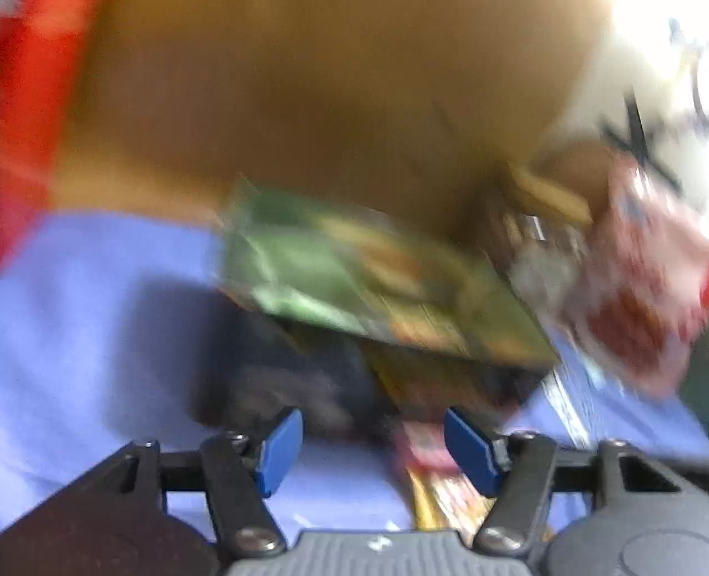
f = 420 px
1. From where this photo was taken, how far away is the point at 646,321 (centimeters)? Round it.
Estimated at 40 cm.
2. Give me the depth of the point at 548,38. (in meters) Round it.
It's 0.30 m away.
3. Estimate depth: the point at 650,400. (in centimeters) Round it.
It's 42 cm away.
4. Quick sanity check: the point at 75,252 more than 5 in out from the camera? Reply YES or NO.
YES
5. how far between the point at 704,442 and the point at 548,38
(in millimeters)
Somewhere around 565 mm.
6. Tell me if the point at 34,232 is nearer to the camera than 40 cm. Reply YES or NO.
YES
